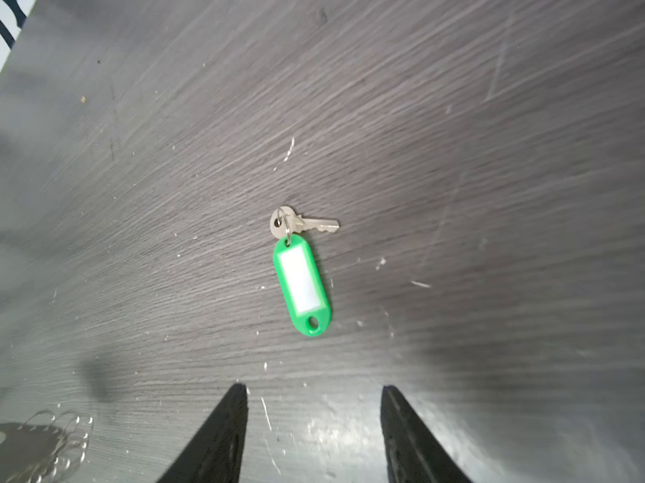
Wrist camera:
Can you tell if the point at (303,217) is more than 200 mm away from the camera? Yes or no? no
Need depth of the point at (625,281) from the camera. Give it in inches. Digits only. 3
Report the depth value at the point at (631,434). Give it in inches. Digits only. 3
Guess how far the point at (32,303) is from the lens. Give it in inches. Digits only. 13
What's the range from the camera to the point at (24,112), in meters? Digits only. 0.35
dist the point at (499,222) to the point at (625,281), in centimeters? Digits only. 4
